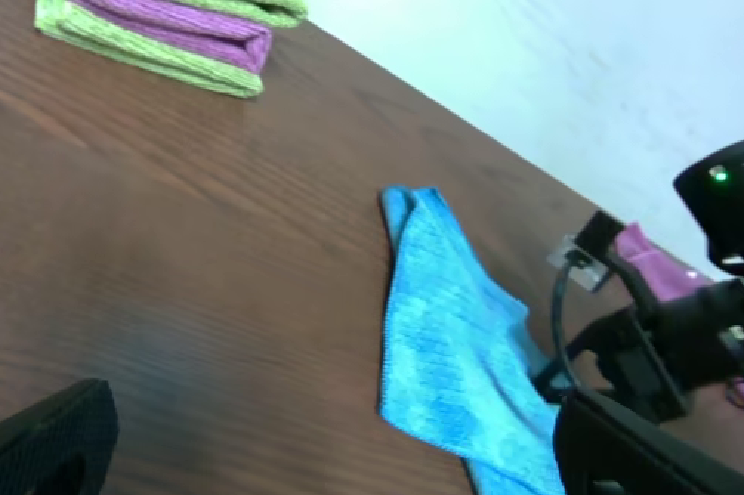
Q1. Cropping away the half of the image without the purple cloth at pixel 218,36, which half would be kept, right or left?
A1. Left

Q2. Which half of the photo, left or right, would you crop off to get rid of the part of the green cloth at pixel 67,22?
A2. Left

